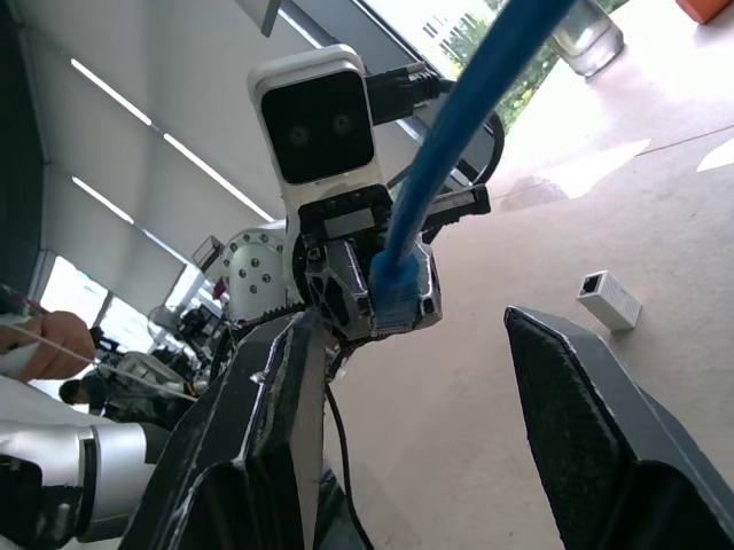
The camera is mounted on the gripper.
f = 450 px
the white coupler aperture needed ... 2.4 cm
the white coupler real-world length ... 4.1 cm
